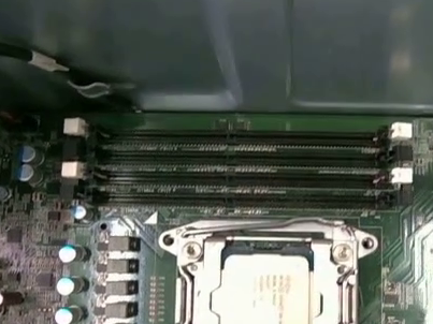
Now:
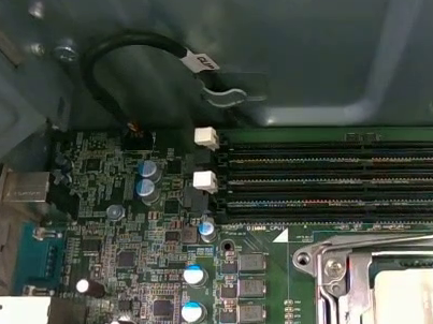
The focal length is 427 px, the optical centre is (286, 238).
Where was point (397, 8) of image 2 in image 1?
[211, 26]
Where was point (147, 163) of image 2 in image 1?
[27, 149]
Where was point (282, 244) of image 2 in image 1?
[151, 225]
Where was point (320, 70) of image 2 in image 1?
[171, 69]
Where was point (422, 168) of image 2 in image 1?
[283, 158]
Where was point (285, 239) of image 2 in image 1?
[154, 221]
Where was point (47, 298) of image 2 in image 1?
out of view
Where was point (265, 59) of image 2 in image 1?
[114, 60]
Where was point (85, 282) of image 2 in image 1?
out of view
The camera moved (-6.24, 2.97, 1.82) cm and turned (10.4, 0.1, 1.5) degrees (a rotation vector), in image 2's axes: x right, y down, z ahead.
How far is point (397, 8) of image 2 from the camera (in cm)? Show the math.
Match in image 1: (211, 26)
Lens distortion: small
Corrected for the turn = (211, 26) rotated by (-10.4, -0.1, -1.5) degrees = (211, 117)
Disparity in x = 211 − 397 = -186 px
Pixels from centre = 211 − 286 = -75 px
Depth = (focal length × move right − pixels from centre × move ahead) ÷ disparity = (427 × (-6.24) − (-75) × 1.82) ÷ (-186) = (-2664.48 − (-136.5)) ÷ (-186) = -2527.98 ÷ (-186) = 13.6 cm
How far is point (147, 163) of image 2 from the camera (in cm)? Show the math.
Match in image 1: (27, 149)
Lens distortion: small
Corrected for the turn = (27, 149) rotated by (-10.4, -0.1, -1.5) degrees = (30, 234)
Disparity in x = 30 − 147 = -117 px
Pixels from centre = 30 − 286 = -256 px
Depth = (focal length × move right − pixels from centre × move ahead) ÷ disparity = (427 × (-6.24) − (-256) × 1.82) ÷ (-117) = (-2664.48 − (-465.92)) ÷ (-117) = -2198.56 ÷ (-117) = 18.8 cm
